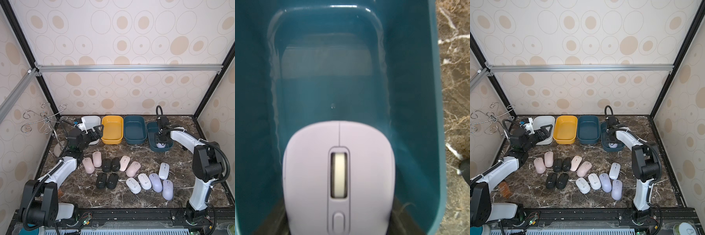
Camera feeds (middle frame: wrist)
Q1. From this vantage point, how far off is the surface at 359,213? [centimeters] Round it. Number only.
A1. 6

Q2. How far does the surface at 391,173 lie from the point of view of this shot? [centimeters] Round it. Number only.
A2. 7

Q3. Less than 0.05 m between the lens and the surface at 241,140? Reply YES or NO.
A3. NO

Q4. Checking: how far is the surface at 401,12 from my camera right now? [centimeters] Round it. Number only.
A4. 13

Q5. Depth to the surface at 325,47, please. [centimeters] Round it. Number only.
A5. 15

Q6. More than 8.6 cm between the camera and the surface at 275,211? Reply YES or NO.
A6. NO

